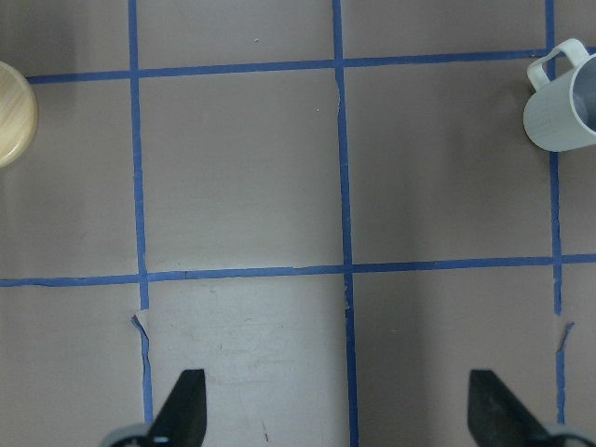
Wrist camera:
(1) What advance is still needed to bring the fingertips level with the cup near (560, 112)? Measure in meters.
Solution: The cup near (560, 112) is 0.278 m ahead.
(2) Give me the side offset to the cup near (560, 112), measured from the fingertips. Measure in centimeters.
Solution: Should be 23.8 cm right.
